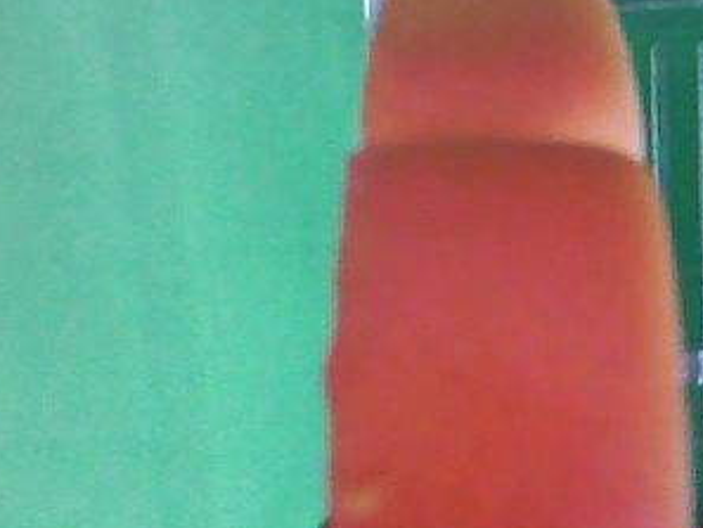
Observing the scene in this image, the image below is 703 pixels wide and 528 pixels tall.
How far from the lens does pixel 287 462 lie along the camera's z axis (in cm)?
29.3

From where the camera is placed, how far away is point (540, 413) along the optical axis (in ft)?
0.20

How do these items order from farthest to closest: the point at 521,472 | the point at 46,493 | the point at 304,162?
the point at 46,493
the point at 304,162
the point at 521,472

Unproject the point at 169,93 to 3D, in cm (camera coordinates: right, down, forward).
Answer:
(-4.2, -4.0, 27.8)

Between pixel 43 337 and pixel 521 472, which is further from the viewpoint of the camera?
pixel 43 337

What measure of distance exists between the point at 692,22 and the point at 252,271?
11.9 centimetres

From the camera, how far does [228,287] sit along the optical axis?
0.939 feet

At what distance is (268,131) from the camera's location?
27.7cm

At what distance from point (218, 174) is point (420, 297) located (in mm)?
223

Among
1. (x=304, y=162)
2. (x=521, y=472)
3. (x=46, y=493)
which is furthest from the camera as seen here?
(x=46, y=493)

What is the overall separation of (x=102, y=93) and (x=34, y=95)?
0.052 ft

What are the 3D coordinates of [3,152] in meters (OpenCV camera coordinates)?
(-0.080, -0.026, 0.285)

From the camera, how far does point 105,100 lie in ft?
0.92

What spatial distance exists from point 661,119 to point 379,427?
0.22 m

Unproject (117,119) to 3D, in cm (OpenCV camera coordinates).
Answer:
(-5.4, -3.4, 28.1)

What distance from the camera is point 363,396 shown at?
0.06 meters

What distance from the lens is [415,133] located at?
0.232 feet

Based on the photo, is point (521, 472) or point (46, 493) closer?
point (521, 472)

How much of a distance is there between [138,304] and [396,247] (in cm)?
23.2

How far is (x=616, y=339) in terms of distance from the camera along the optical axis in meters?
0.06

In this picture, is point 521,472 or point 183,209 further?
point 183,209

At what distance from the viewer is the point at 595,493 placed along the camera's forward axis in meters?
0.06
